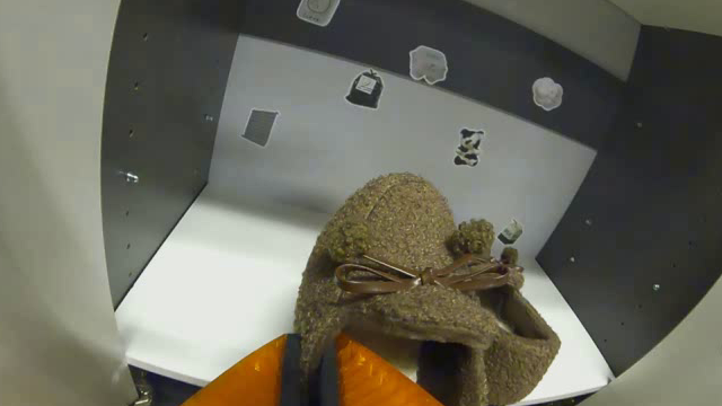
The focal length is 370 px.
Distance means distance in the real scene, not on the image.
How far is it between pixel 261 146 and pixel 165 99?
19.1 cm

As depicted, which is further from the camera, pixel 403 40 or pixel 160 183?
pixel 403 40

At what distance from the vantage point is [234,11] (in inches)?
11.04

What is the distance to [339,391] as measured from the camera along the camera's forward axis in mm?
93

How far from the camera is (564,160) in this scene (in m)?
0.438

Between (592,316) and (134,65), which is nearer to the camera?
(134,65)

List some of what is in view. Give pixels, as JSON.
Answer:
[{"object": "fuzzy brown slipper", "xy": [394, 258]}]

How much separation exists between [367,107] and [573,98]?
0.275 metres

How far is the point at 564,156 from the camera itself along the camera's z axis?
0.435m

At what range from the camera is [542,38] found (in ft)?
1.162

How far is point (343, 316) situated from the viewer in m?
0.133

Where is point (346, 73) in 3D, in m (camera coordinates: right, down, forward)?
(-0.012, -0.158, 0.368)

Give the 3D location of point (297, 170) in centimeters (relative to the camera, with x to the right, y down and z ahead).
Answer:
(-7.6, -4.3, 42.3)

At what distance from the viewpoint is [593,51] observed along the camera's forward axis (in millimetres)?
360

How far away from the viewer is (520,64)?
0.371 m

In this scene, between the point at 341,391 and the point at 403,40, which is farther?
the point at 403,40

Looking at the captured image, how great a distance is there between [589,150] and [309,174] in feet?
1.276

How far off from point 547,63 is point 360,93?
23.9 centimetres
